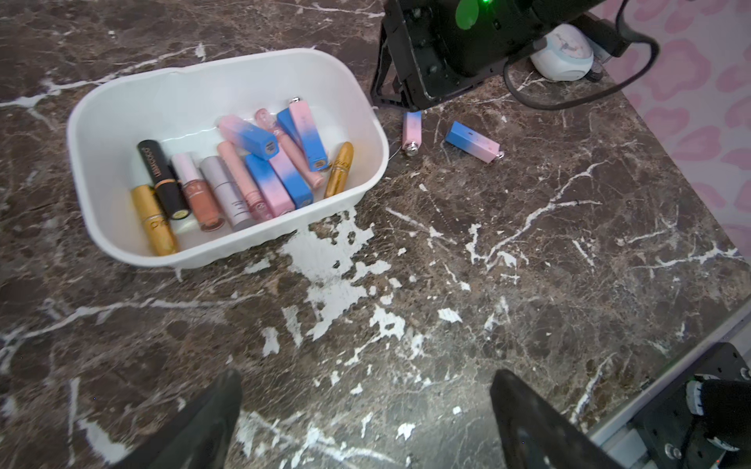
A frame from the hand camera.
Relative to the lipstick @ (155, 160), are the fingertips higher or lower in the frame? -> lower
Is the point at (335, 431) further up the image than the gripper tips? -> no
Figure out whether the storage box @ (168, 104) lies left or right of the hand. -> left
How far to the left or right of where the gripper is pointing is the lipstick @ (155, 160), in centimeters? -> 20.4 left
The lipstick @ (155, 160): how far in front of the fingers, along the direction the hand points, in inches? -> 7.6
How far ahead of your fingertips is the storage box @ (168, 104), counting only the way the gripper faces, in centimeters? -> 21.7
